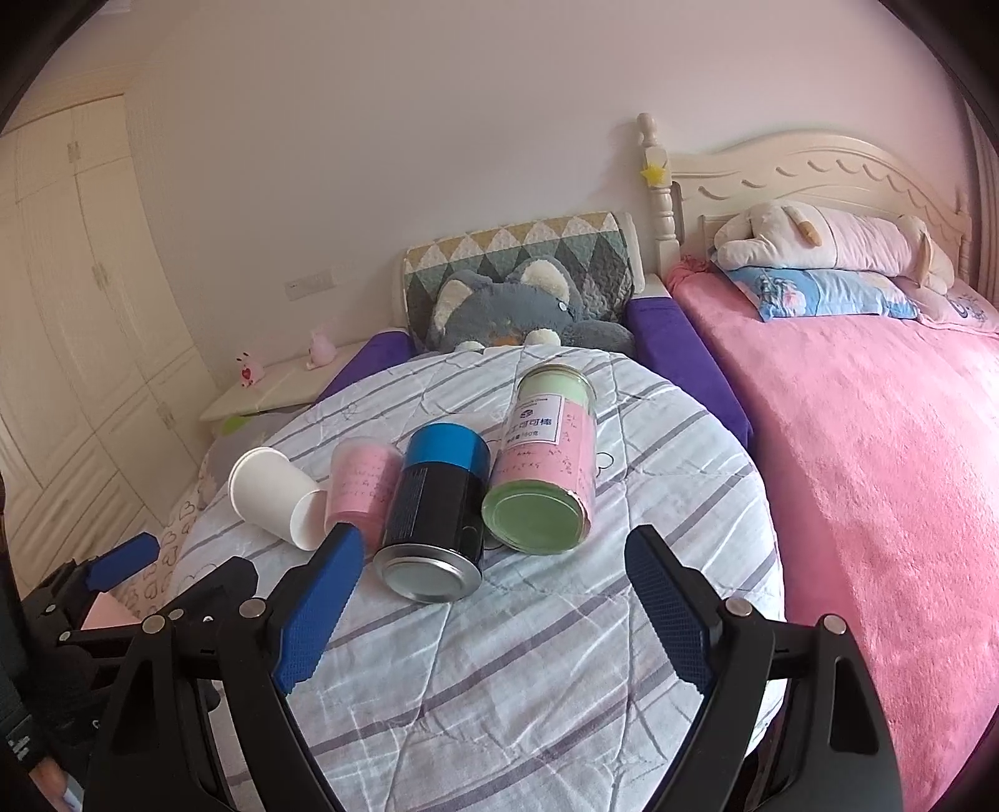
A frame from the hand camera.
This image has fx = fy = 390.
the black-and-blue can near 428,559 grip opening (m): 0.054
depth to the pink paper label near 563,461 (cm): 22.0
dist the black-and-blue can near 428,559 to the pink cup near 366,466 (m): 0.106
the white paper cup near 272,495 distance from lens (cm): 27.1
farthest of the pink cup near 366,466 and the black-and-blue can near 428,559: pink cup
